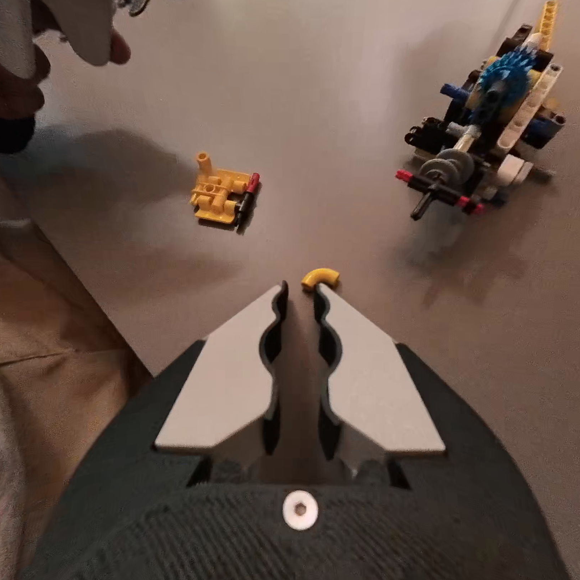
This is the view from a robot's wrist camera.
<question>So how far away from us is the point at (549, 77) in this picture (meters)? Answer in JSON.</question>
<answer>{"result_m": 0.157}</answer>
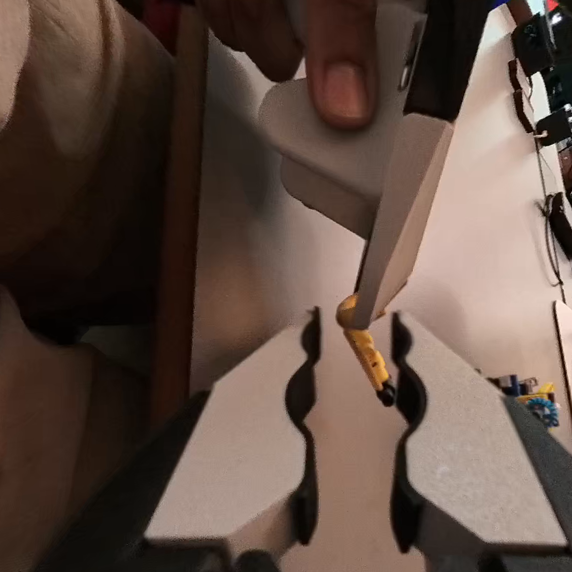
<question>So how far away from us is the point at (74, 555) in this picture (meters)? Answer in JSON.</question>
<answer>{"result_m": 0.062}</answer>
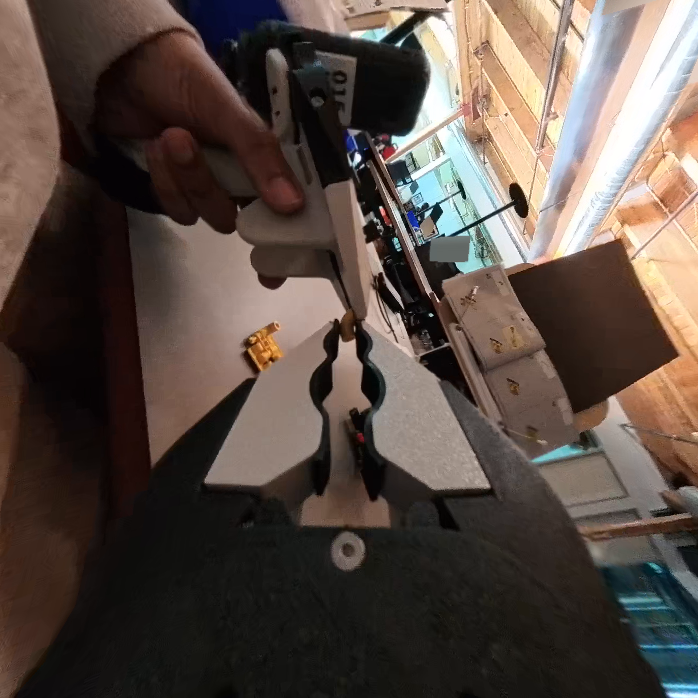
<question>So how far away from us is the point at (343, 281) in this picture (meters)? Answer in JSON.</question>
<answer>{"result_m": 0.151}</answer>
